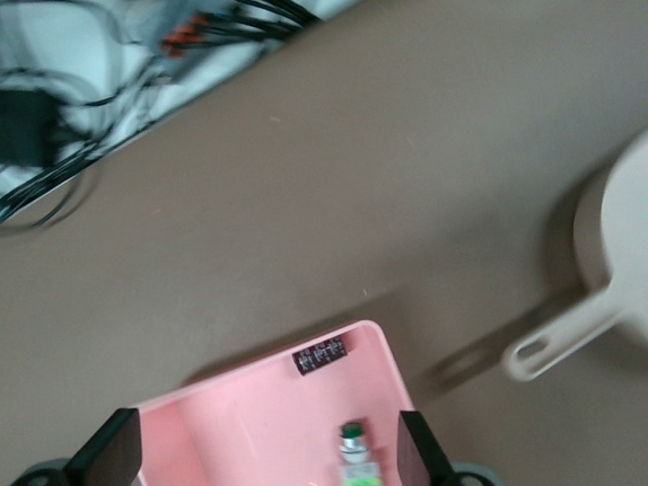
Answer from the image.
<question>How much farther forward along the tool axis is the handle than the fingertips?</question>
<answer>9.6 in</answer>
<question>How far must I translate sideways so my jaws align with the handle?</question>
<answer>right by 11.1 in</answer>
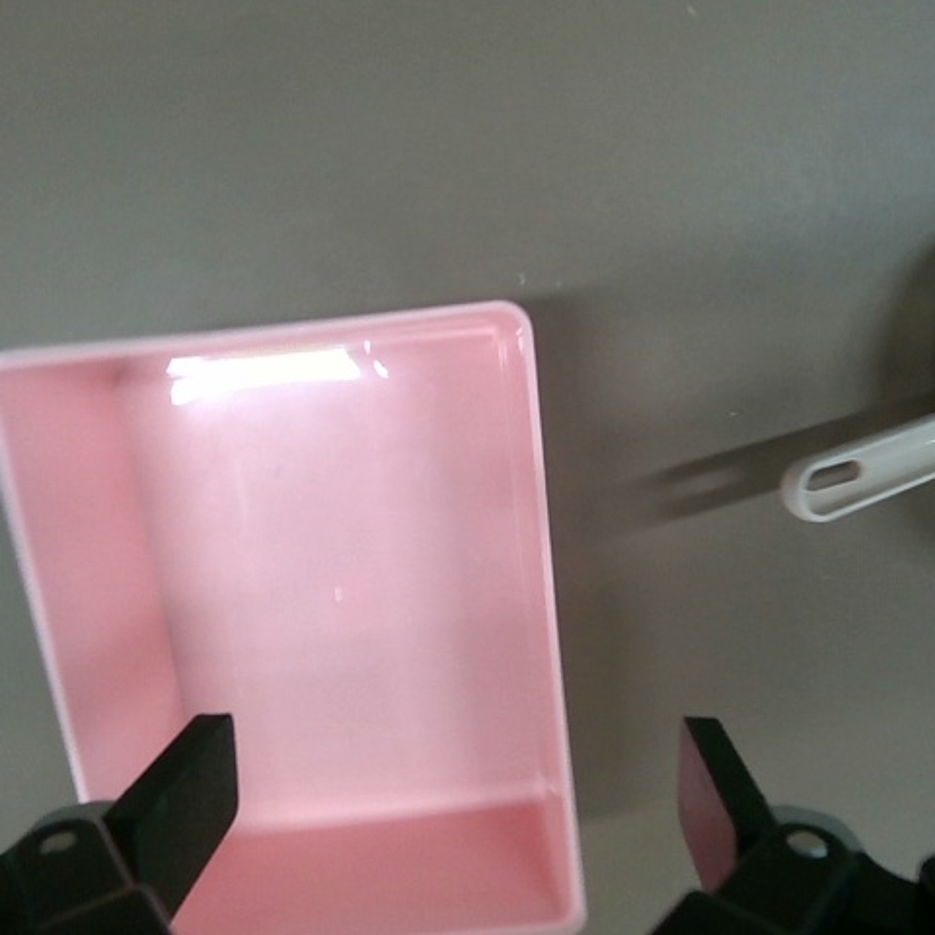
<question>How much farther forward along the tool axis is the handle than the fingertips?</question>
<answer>8.4 in</answer>
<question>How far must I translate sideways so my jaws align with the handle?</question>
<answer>right by 7.3 in</answer>
